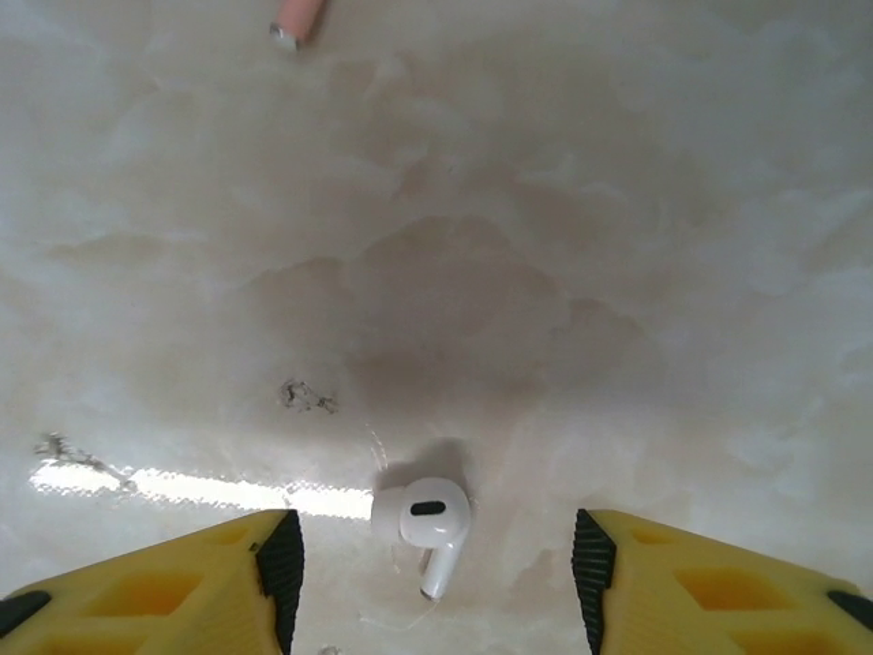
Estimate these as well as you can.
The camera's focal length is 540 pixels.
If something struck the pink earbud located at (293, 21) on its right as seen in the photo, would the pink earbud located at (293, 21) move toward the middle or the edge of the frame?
the edge
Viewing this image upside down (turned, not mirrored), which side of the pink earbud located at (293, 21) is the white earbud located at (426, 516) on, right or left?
left
